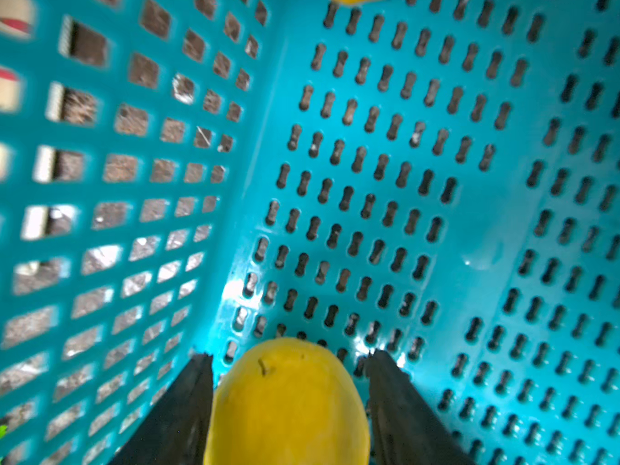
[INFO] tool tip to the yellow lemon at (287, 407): 0.6 inches
